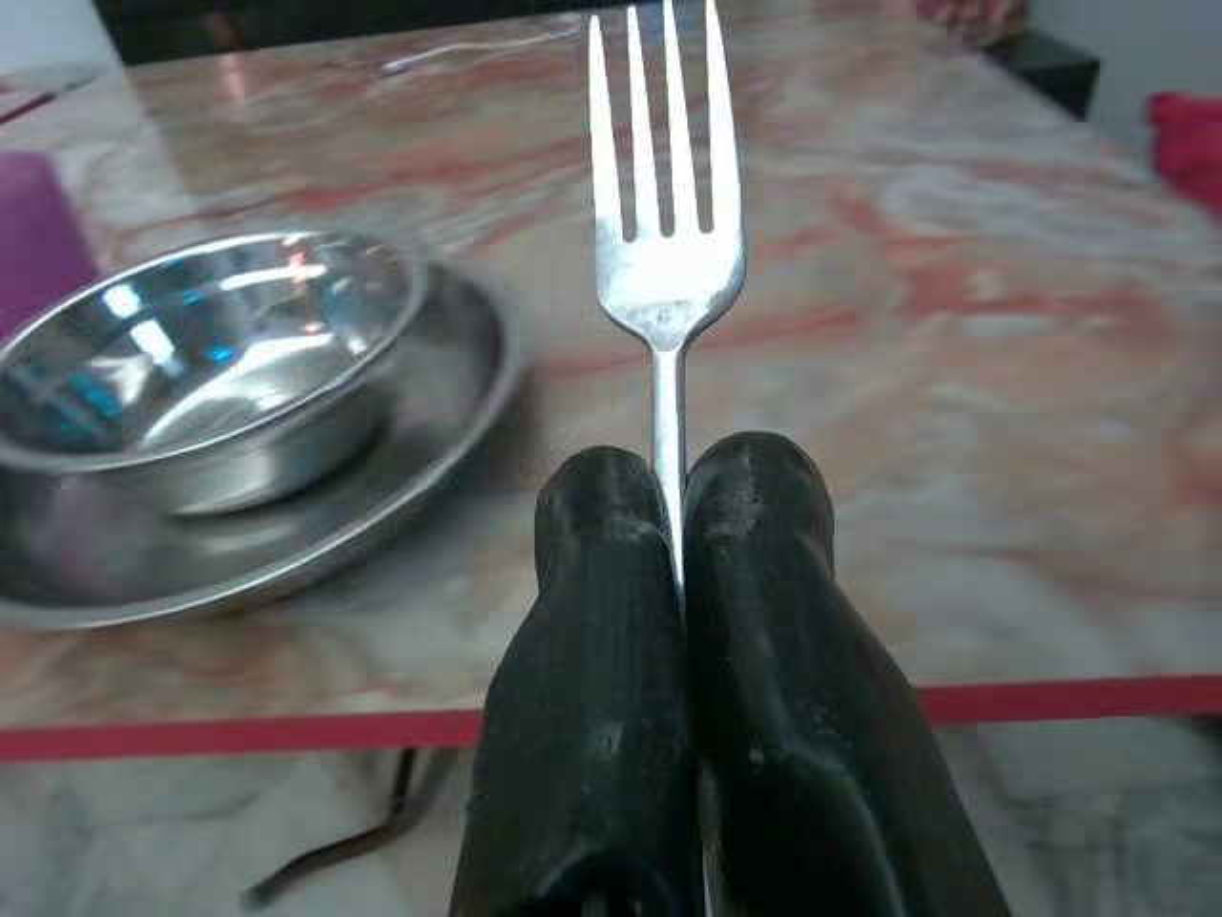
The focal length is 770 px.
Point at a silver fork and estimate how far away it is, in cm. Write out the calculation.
Position in the image: (663, 285)
Edge pixels: (600, 302), (738, 293)
Size in pixels = √((738 - 600)² + (302 - 293)²) = 138 px
Actual size ≈ 2.1 cm
Depth = focal length · actual size / size in pixels = 770 · 2.1 / 138 = 11.7 cm
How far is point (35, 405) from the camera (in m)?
0.247
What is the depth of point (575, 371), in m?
0.296
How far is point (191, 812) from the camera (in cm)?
93.7
